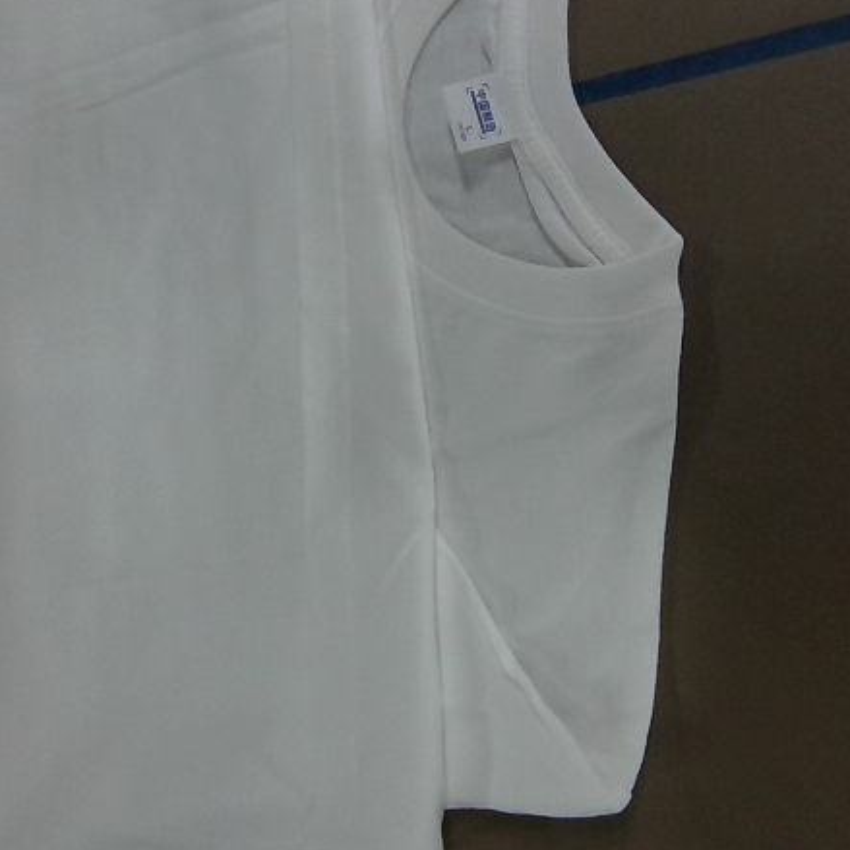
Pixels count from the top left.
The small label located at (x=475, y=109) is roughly 2.2 cm across.
